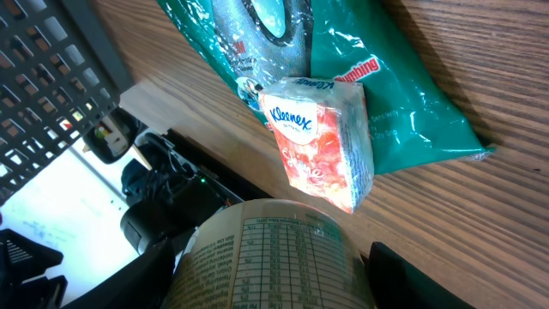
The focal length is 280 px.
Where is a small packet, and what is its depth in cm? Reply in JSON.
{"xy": [313, 107], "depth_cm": 13.1}
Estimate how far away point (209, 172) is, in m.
0.415
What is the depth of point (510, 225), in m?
0.144
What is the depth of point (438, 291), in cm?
6.2
